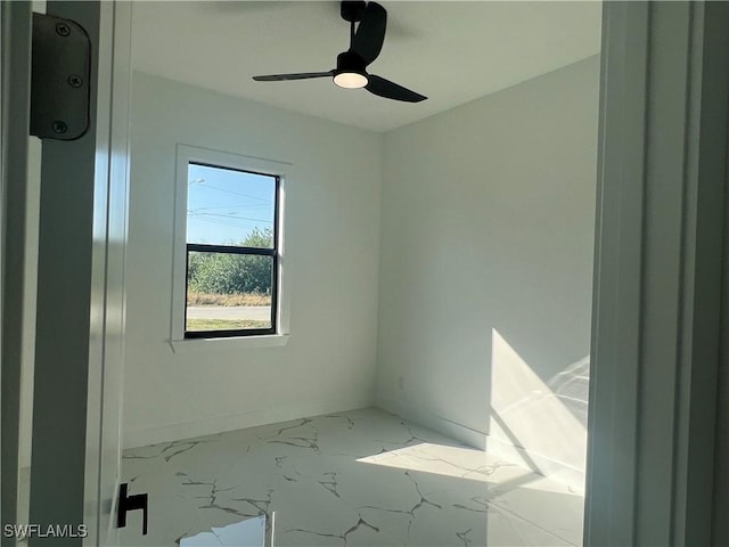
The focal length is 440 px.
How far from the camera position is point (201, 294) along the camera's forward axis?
3.61m

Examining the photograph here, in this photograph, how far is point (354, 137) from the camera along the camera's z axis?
14.1ft

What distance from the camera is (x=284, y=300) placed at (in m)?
3.90

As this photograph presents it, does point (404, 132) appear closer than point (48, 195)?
No

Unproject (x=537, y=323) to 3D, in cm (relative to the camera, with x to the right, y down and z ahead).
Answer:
(120, 34, 308)

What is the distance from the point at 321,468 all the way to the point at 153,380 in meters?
1.45

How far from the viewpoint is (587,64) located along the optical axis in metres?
2.80

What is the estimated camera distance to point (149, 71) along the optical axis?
10.4 ft

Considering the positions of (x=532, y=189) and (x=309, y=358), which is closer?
(x=532, y=189)

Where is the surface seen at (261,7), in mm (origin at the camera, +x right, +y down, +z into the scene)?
(-553, -1426, 2371)

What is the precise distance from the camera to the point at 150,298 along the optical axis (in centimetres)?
330

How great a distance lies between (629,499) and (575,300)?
242 centimetres

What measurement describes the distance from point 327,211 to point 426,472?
2.37 m

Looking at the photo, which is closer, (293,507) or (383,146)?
(293,507)

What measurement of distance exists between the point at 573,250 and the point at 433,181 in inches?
55.8

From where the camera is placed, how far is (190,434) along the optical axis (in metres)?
3.46

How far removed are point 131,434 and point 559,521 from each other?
9.42 feet

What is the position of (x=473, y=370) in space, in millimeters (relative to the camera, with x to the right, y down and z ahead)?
(867, 776, 3525)

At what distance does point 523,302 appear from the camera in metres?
3.17

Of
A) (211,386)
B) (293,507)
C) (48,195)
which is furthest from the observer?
(211,386)

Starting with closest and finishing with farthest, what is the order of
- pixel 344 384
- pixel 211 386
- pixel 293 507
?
pixel 293 507 < pixel 211 386 < pixel 344 384

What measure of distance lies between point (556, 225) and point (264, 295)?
2424 mm

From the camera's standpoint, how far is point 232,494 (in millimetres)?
2566
